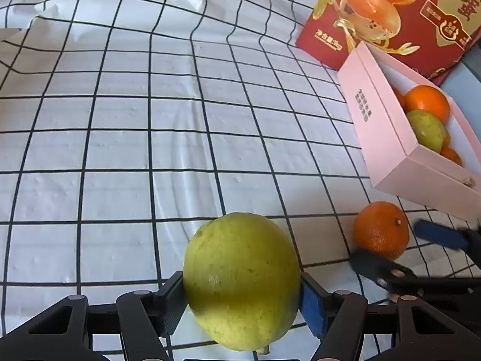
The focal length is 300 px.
I'd like to know the width of the yellow-green lemon. Answer: It measures about 5.1cm.
Which of the white cloth and the red carton is at the greater distance from the camera? Answer: It would be the red carton.
Tell which is farther away: the pink box or the yellow-green lemon. Answer: My answer is the pink box.
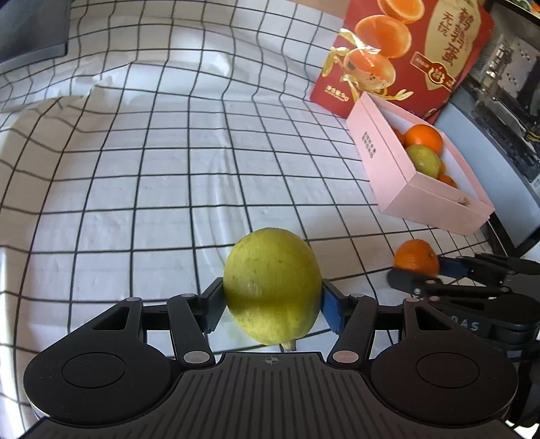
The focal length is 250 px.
I'd like to know the width of the green fruit. Answer: It measures about 5.1cm.
Which of the green fruit and the red carton is at the greater distance from the camera? Answer: It would be the red carton.
